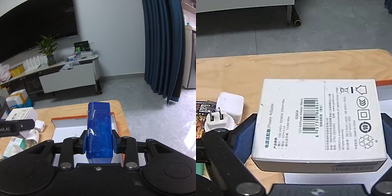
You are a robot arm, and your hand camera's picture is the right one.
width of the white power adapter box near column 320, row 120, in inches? about 2.9 in
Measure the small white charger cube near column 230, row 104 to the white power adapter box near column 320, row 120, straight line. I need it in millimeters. about 241 mm
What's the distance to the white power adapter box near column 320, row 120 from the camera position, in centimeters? about 13.3 cm
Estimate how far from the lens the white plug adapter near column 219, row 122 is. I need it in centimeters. about 26.4 cm
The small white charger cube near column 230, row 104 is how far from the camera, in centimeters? about 33.2 cm
